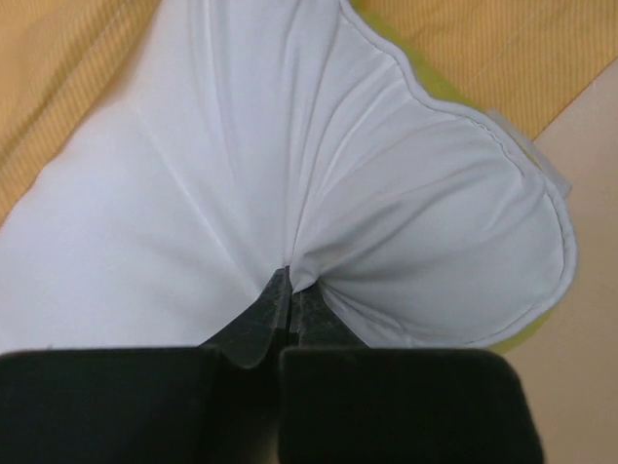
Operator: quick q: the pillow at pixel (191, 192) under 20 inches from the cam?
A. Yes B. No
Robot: A
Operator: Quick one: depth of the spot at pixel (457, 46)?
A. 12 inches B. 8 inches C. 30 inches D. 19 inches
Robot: B
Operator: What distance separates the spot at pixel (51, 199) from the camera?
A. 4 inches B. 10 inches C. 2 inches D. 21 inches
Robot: B
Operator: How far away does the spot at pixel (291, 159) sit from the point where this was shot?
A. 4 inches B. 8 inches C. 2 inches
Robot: B
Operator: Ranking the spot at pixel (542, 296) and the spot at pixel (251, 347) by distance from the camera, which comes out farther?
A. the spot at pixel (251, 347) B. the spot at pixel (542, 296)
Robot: B
